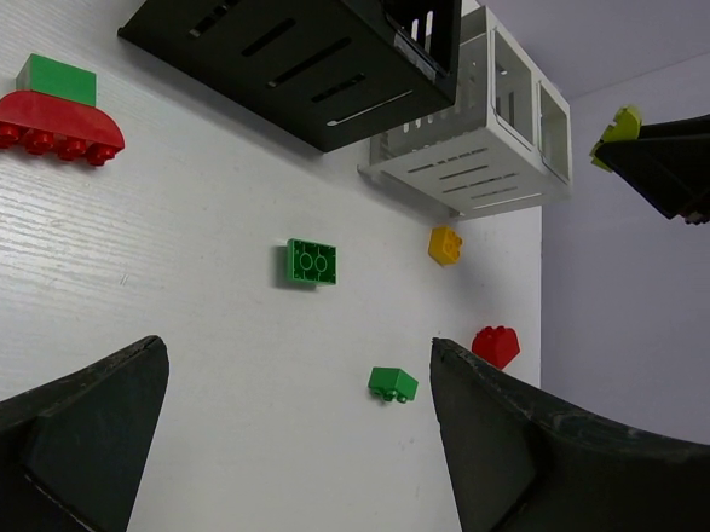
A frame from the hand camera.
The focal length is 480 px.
Input: After exchanging the two side halves of this picture, would the left half contain the red arched lego near <41, 121>?
Output: no
Input: To put the small lime plastic brick near <311, 260> on the opposite side of the yellow square brick near <445, 244> in the camera's view, should it be moved left or right?
Output: right
Input: If I drag the red arched lego near <41, 121> straight toward the small lime plastic brick near <311, 260>, which way does it move in the image, left or right?
Output: right
Input: If the robot visits the yellow square brick near <445, 244> first and then the green lego near <45, 75>, which way does it travel between them, right or left?
Output: left
Input: If the picture were flipped upside down, would the red arched lego near <41, 121> be above the small lime plastic brick near <311, 260>?
Output: no
Input: Suppose a grasp at the current spot misses the green lego near <45, 75>. Seen from the camera, which side of the empty grasp is the green lego near <45, 75> on, left or right?
Output: left
